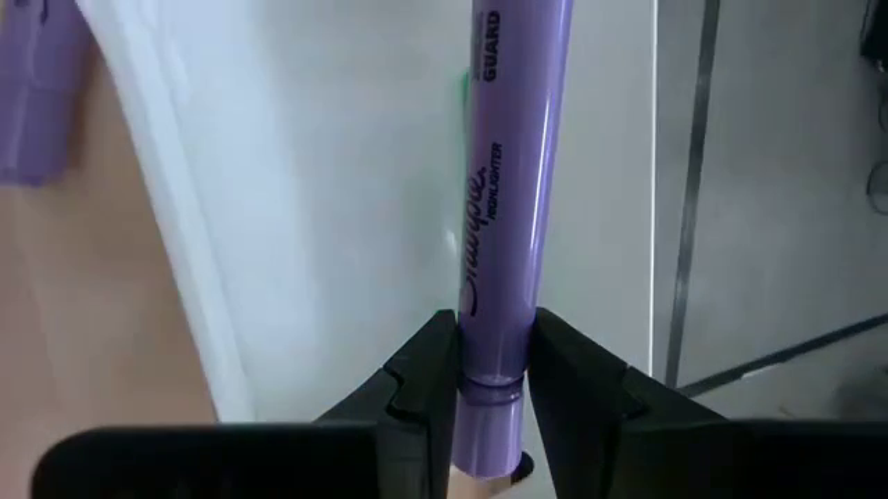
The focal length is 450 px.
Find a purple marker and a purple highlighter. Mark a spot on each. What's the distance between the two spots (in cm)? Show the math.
Purple marker: at (519, 27), depth ≈ 7.7 cm
Purple highlighter: at (45, 29), depth ≈ 11.9 cm
Difference in the image plane ≈ 12.2 cm
Depth difference = 11.9 − 7.7 = 4.2 cm
Straight-line distance = √(difference in the image plane² + depth difference²) = √(12.2² + 4.2²) = 12.9 cm
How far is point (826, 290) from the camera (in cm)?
199.9
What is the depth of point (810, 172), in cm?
175.2
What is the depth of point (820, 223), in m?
1.86
